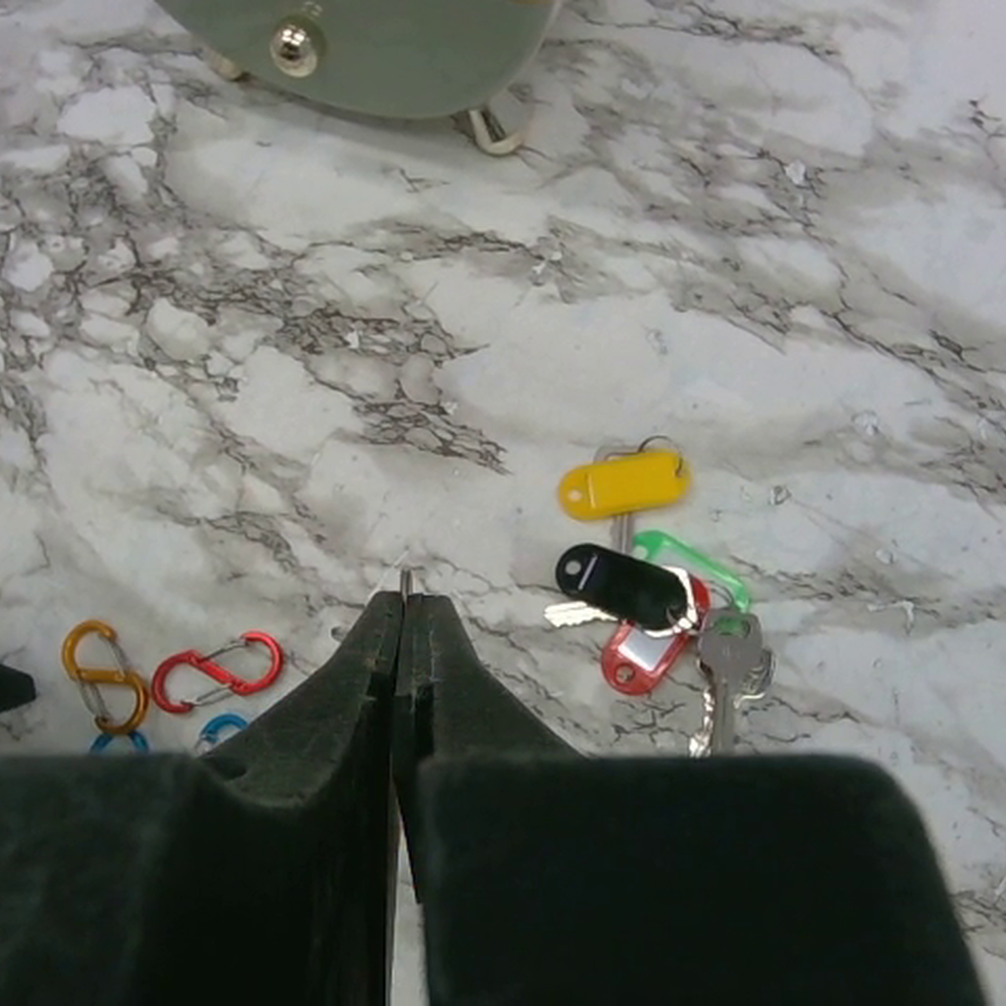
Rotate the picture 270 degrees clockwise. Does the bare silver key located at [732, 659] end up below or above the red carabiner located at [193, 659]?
above
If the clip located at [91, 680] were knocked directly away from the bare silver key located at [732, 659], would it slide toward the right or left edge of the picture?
left
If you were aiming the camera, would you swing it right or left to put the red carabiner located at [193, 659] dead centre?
left
